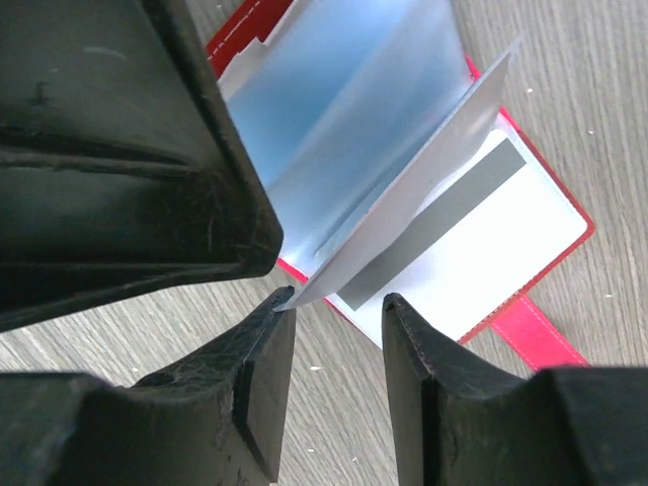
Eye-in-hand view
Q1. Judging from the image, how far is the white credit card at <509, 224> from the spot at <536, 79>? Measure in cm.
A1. ~5.8 cm

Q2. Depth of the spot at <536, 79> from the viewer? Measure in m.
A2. ~0.162 m

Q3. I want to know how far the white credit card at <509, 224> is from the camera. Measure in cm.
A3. ~18.2 cm

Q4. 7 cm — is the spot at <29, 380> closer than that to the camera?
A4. Yep

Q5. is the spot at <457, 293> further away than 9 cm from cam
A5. Yep

